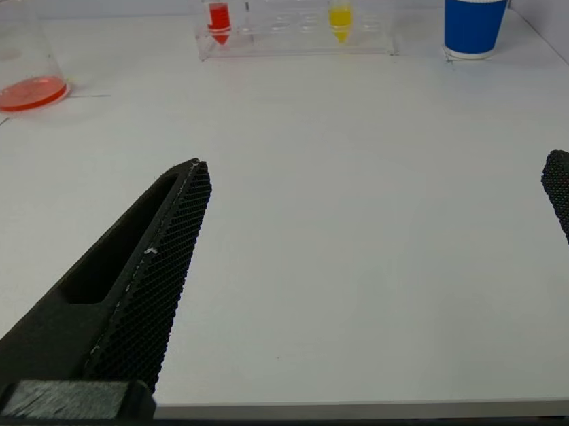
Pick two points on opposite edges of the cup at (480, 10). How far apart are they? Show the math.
Actual size ≈ 6.4 cm
Opposite edges: (445, 10), (505, 11)
Size in the image = √((505 - 445)² + (11 - 10)²) = 60 px
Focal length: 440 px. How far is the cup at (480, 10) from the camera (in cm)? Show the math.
Distance from the camera = focal length · actual size / size in the image = 440 · 6.4 / 60 = 46.9 cm
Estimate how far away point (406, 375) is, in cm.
22.2
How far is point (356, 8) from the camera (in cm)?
53.4
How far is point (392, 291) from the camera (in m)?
0.262
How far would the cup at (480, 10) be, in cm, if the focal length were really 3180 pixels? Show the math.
Distance from the camera = focal length · actual size / size in the image = 3180 · 6.4 / 60 = 339.2 cm
